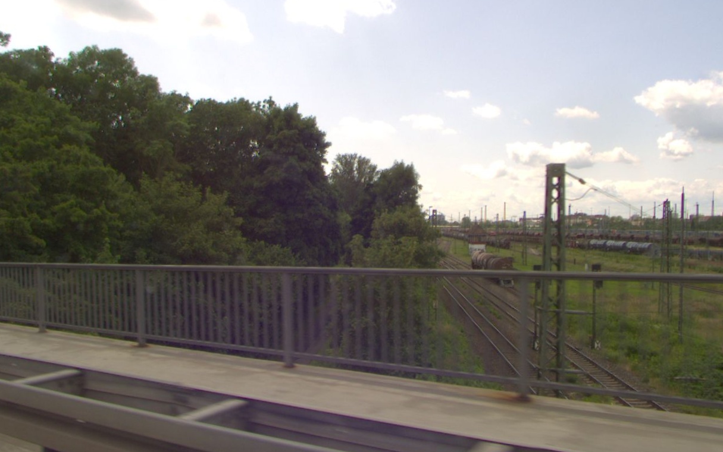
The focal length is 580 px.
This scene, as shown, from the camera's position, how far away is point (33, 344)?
7.43 meters

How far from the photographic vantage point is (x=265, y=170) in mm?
56639

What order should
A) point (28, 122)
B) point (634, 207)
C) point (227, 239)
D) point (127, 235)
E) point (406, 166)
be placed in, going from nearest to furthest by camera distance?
1. point (634, 207)
2. point (28, 122)
3. point (127, 235)
4. point (227, 239)
5. point (406, 166)

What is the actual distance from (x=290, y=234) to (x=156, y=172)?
12916 millimetres

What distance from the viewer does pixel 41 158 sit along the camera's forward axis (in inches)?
963

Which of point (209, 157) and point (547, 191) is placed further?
point (209, 157)

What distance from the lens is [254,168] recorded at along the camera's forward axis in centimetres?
5681

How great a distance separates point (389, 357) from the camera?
71.6ft

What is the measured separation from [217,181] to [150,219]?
26.7 metres

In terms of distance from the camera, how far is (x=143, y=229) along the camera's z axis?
98.2 feet

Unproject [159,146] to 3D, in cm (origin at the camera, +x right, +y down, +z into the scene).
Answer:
(-1498, -572, 4279)

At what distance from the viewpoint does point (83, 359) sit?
644 centimetres

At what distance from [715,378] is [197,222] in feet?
102

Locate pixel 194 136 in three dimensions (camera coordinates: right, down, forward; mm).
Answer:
(-16028, -8231, 55633)

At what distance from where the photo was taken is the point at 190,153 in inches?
2188

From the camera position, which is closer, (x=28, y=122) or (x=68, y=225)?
(x=68, y=225)

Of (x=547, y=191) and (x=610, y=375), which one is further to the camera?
(x=610, y=375)

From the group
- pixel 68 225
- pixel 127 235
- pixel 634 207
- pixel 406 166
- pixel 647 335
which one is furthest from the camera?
pixel 406 166

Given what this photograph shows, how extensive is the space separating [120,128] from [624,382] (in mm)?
43202

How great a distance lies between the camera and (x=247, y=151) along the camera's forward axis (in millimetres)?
57926

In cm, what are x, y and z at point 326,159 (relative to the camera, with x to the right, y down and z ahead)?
(-360, -640, 5905)

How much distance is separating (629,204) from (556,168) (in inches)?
77.0

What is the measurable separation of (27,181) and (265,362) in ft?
83.1
